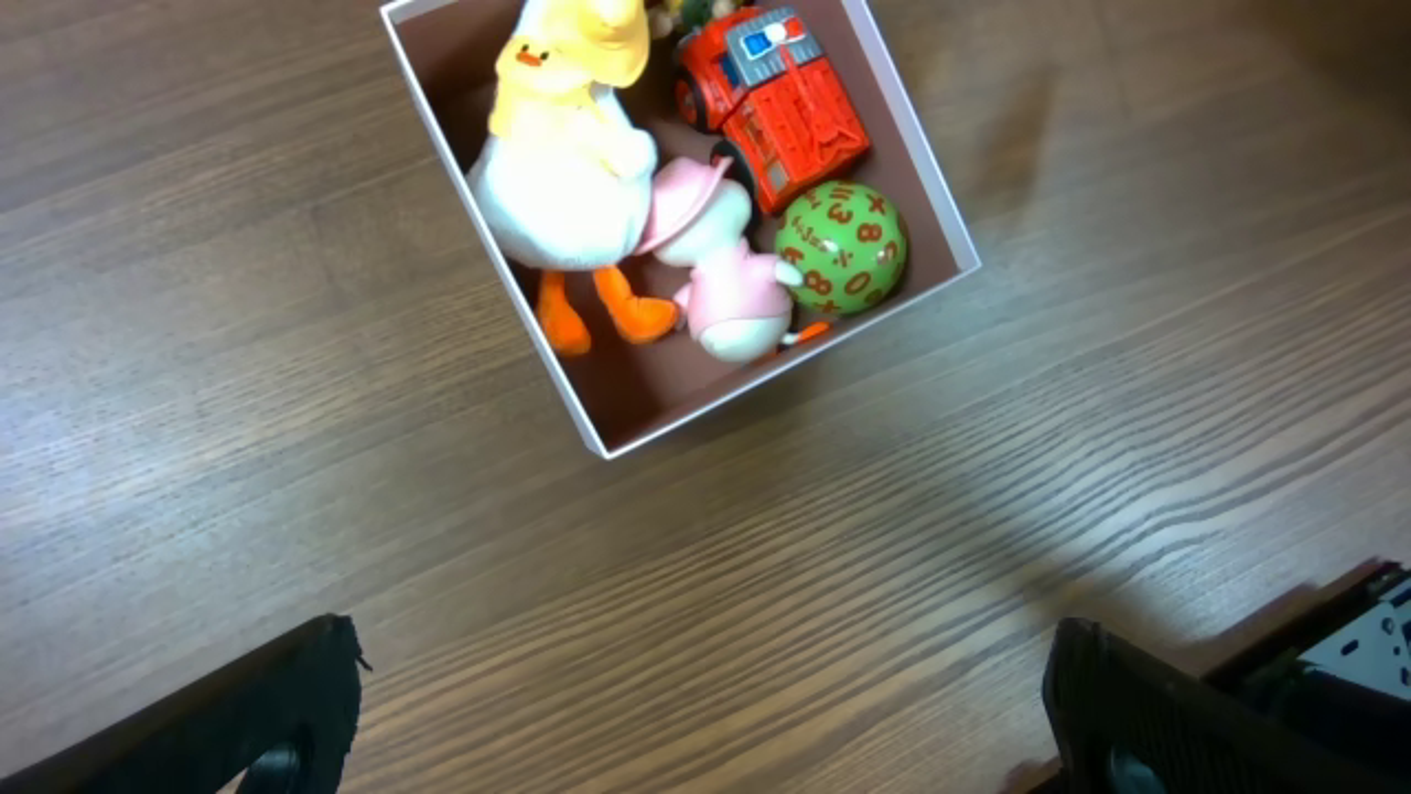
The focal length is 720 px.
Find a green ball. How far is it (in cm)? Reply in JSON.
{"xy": [841, 241], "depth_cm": 32.6}
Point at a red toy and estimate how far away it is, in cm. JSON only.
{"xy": [761, 91], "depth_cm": 32.0}
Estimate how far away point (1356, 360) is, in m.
0.483
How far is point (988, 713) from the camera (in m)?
0.415
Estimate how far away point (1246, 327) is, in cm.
46.3
